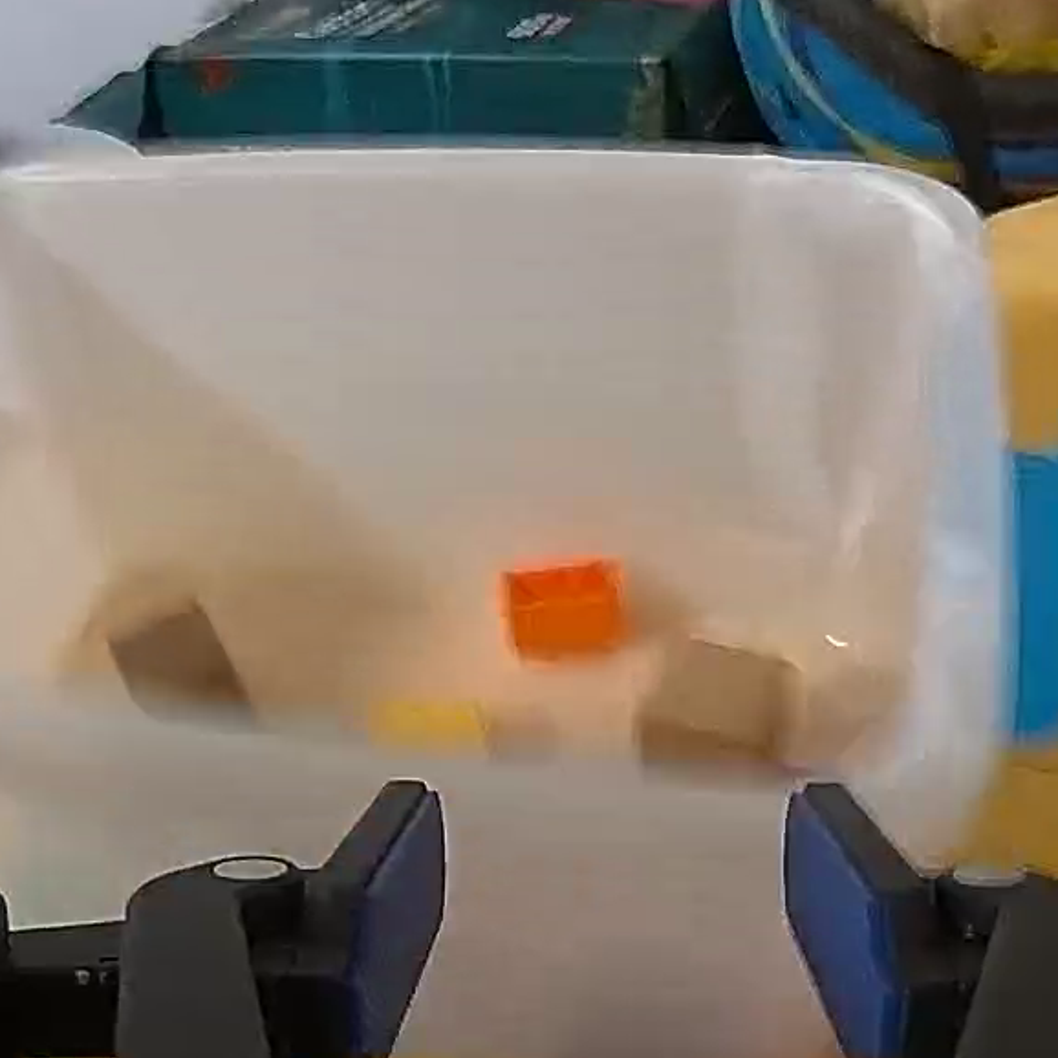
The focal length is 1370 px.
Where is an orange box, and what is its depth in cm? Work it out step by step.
Pixel: (564, 608)
Edge pixels: (503, 618), (623, 605)
Size in the image = sqrt((623 - 503)**2 + (618 - 605)**2) = 121 px
True size ~ 3.3 cm
Depth = focal length * true size / size in the image = 1370 * 3.3 / 121 = 37.4 cm
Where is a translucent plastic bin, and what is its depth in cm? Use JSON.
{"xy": [312, 394], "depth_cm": 35.8}
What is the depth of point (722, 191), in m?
0.298
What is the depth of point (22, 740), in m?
0.189
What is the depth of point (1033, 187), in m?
0.487
